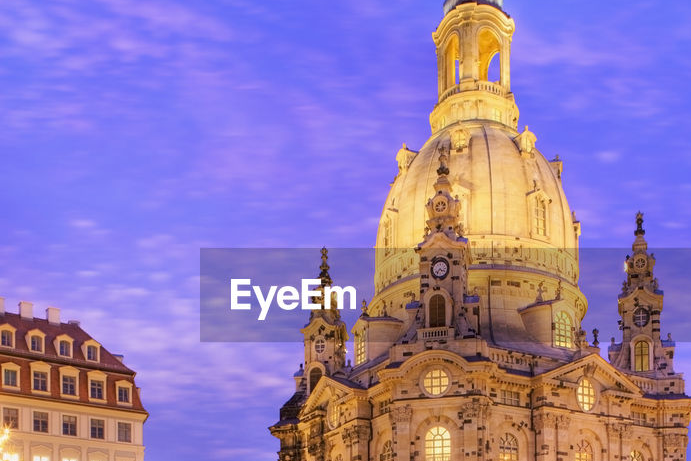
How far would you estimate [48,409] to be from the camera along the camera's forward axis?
74889 millimetres

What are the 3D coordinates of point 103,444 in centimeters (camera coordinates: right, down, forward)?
(-1491, 1320, 7685)

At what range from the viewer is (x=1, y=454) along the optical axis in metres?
43.3

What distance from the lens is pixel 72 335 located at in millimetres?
80155

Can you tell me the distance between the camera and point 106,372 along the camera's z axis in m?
78.6

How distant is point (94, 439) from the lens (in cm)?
7651

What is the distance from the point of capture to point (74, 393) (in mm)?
76636

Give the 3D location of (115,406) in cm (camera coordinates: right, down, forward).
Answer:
(-1442, 1106, 7832)

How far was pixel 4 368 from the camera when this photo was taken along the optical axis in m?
73.5

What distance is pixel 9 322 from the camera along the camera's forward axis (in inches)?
3047

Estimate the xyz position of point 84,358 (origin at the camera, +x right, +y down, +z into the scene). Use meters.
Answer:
(-16.40, 8.07, 78.73)

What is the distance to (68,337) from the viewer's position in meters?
77.9
